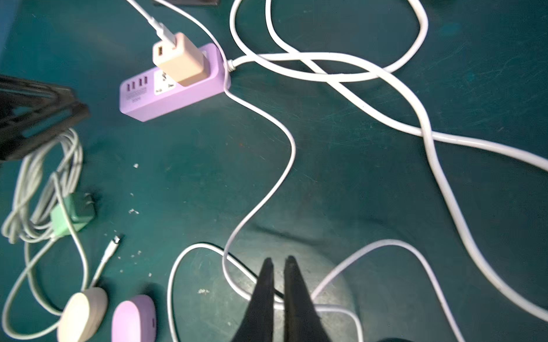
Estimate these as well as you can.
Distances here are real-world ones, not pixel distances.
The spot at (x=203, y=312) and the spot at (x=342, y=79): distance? 28.7 centimeters
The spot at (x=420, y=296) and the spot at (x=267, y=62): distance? 27.4 centimeters
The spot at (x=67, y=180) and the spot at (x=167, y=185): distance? 19.9 centimeters
